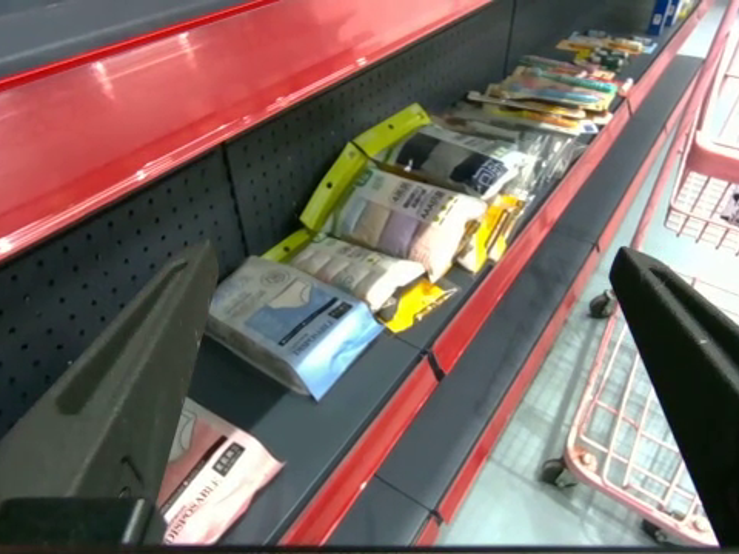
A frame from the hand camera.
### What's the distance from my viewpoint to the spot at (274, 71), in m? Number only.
0.188

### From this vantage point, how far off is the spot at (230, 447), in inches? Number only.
17.0

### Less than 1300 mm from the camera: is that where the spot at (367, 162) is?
Yes

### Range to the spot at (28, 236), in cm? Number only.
13.8

